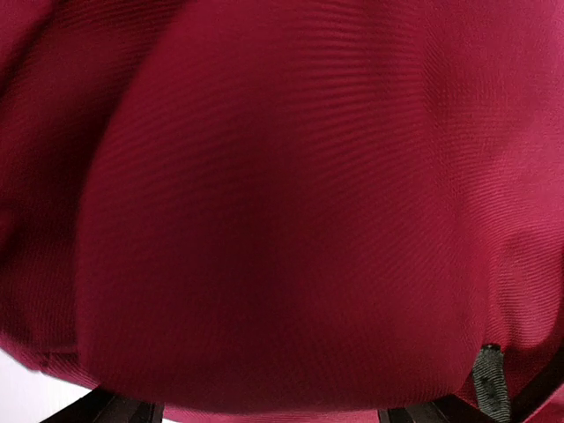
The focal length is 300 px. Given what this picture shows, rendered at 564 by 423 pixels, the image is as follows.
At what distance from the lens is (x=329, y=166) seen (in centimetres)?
6.1

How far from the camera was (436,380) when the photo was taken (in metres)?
0.061

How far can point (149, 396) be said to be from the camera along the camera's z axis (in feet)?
0.179

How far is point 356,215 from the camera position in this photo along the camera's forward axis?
0.206ft

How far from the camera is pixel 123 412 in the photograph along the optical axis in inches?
2.27

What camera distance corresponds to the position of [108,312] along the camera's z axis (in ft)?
0.183

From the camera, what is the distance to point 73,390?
0.445ft

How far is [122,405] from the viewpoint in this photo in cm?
5.8

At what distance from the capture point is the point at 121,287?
56 mm
